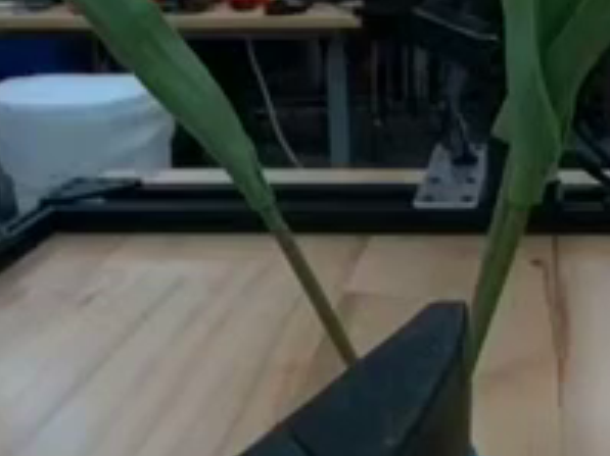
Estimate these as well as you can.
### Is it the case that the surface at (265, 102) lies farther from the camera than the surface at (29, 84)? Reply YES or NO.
YES

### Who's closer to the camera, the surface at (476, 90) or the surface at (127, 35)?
surface at (127, 35)

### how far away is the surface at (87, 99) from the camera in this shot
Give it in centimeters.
265

